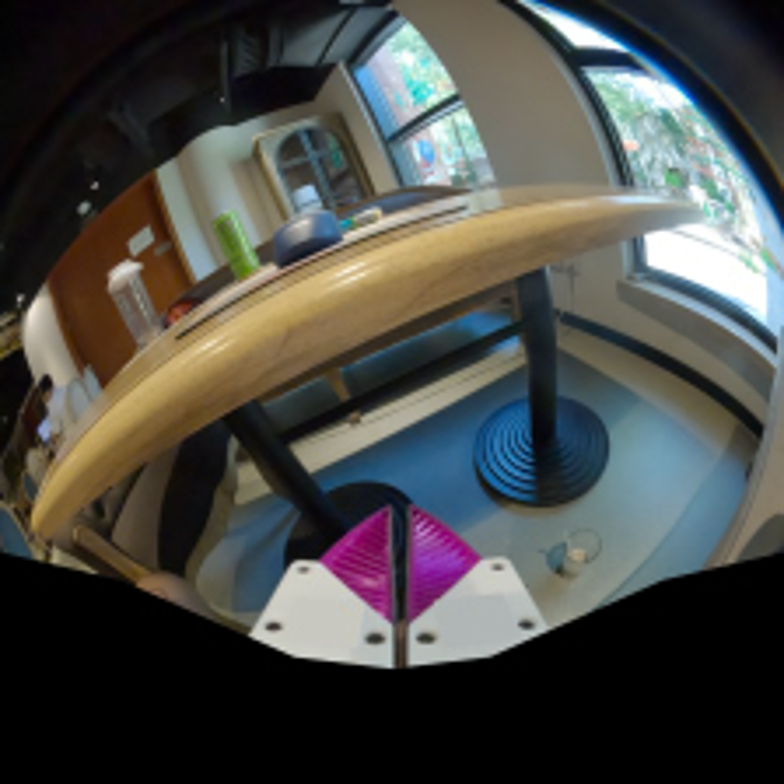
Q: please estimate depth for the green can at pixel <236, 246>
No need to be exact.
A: Depth: 19 in.
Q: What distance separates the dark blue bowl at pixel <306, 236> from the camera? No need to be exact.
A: Roughly 9 in from the viewpoint.
